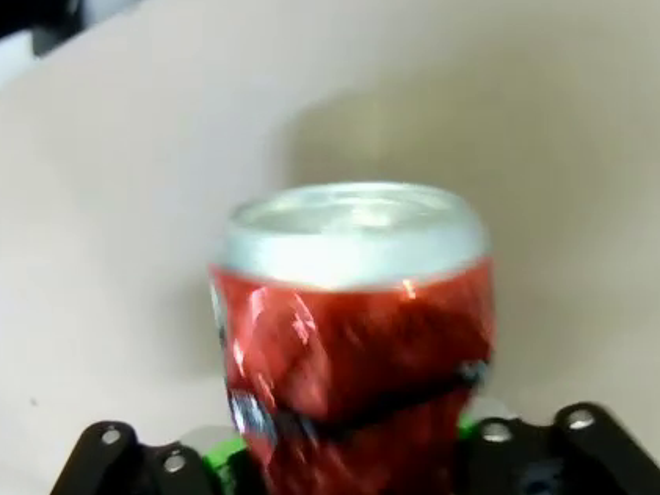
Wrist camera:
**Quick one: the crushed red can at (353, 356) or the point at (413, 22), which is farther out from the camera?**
point at (413, 22)

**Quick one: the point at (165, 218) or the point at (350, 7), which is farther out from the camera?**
point at (165, 218)

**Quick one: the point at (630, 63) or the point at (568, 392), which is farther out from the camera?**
point at (568, 392)

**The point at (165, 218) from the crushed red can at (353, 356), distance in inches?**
2.9

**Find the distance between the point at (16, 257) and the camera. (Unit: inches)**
6.1

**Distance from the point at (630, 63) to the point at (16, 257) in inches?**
6.9

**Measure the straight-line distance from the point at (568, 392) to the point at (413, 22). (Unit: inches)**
4.4

